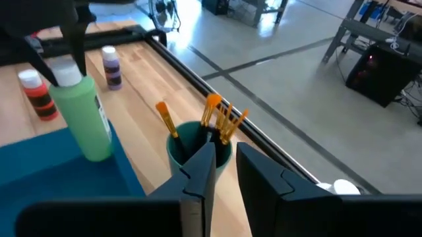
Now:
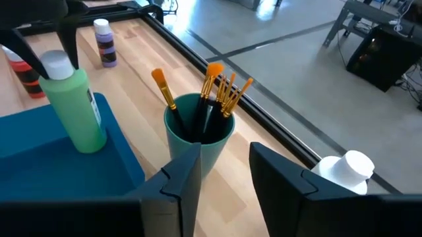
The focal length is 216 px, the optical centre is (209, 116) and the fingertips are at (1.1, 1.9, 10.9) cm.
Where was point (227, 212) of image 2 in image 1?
[225, 234]
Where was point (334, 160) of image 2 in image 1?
[326, 186]
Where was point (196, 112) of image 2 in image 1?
[196, 138]
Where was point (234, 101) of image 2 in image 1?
[233, 127]
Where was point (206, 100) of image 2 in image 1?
[205, 127]
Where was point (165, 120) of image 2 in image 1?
[167, 147]
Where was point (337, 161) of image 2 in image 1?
[329, 187]
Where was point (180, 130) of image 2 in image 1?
[181, 155]
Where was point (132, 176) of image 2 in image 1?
[133, 193]
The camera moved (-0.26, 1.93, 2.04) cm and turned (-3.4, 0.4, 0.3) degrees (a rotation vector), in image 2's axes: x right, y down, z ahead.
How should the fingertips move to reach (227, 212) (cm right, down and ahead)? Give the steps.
In image 1: (225, 234)
Lens distortion: small
Without the rotation = (225, 234) rotated by (3.4, -0.4, -0.3) degrees = (224, 218)
Disparity in y = 218 − 212 = 6 px, too small to triangulate
Estimated depth ≈ 30.9 cm
Right of the camera = (x − centre x) × depth ÷ focal length = (227 − 209) × 30.9 ÷ 216 = 2.6 cm
Down from the camera = (y − centre y) × depth ÷ focal length = (212 − 116) × 30.9 ÷ 216 = 13.7 cm
From the fingertips = (right, down, depth) − fingertips = (2.6, 13.7, 30.9) − (1.1, 1.9, 10.9) = (1.5, 11.8, 20.0) cm
Between the fingers? no
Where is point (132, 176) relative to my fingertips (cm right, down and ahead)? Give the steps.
In image 1: (133, 193)
Lens distortion: small
Without the rotation = (133, 193) rotated by (3.4, -0.4, -0.3) degrees = (133, 179)
Disparity in y = 179 − 176 = 3 px, too small to triangulate
Estimated depth ≈ 31.0 cm
Right of the camera = (x − centre x) × depth ÷ focal length = (132 − 209) × 31.0 ÷ 216 = -11.1 cm
Down from the camera = (y − centre y) × depth ÷ focal length = (176 − 116) × 31.0 ÷ 216 = 8.6 cm
From the fingertips = (right, down, depth) − fingertips = (-11.1, 8.6, 31.0) − (1.1, 1.9, 10.9) = (-12.2, 6.7, 20.1) cm
Between the fingers? no
